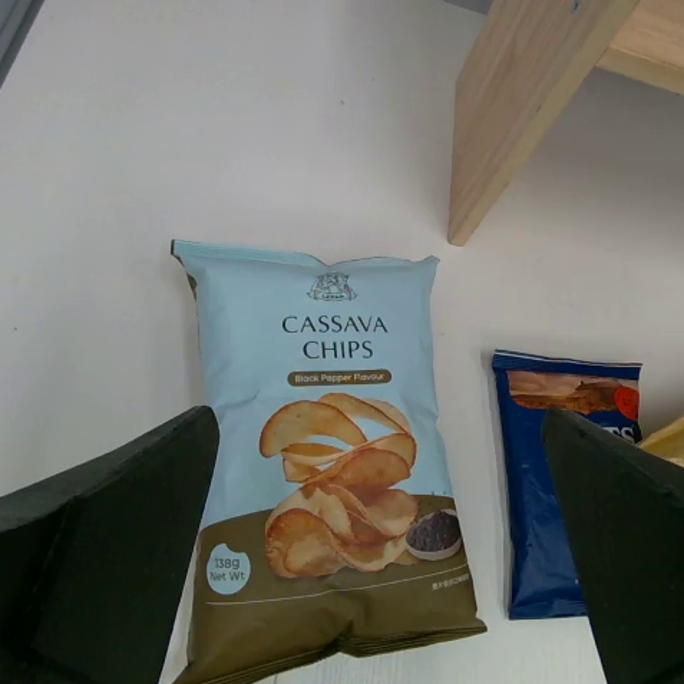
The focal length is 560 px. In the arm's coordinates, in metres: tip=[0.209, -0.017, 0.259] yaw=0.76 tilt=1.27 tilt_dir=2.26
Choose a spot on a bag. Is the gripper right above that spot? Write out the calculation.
Bag: at (333, 552)
Where the gripper would land: (303, 505)
Offset right in the image ≈ 0.019 m
Offset up in the image ≈ -0.025 m
Image right, in the arm's axes = (cos(yaw), sin(yaw)) = (cos(0.76), sin(0.76)) = (0.725, 0.689)
Image up, in the arm's axes = (-sin(yaw), cos(yaw)) = (-0.689, 0.725)
Move = offset right × image right + offset up × image up = 0.019 × (0.725, 0.689) + (-0.025) × (-0.689, 0.725) = (0.031, -0.005) m
Goal = tip + move = (0.209, -0.017) + (0.031, -0.005) = (0.240, -0.022) m
Length of the move = √(0.031² + (-0.005)²) = 0.031 m
Lined up (within 0.02 m)? 0.031 ≥ 0.02, so no
